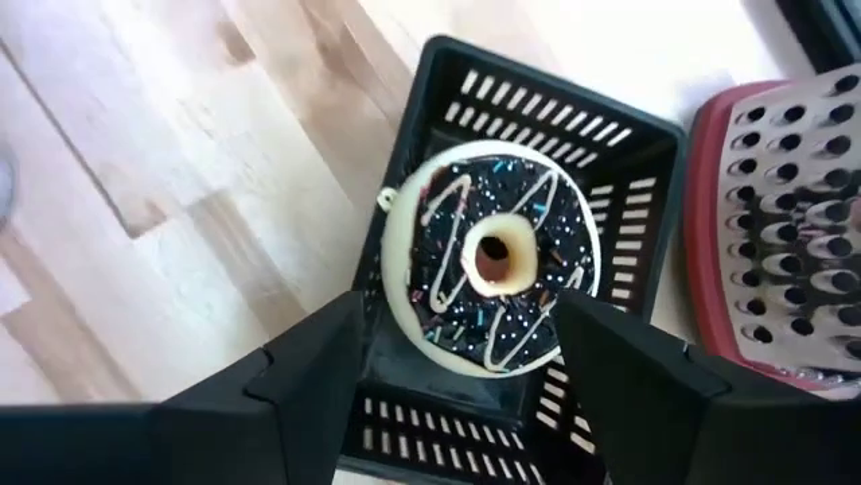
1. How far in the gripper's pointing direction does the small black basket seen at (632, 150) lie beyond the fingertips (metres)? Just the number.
0.096
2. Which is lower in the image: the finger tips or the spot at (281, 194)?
the finger tips
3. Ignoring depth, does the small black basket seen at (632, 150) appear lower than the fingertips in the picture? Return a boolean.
false
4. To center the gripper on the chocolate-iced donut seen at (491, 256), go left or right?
right
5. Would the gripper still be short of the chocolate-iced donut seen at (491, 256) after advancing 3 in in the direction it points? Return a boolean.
false
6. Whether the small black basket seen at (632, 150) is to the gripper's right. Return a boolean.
true
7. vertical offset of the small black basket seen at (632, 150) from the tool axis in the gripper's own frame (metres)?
0.025 up
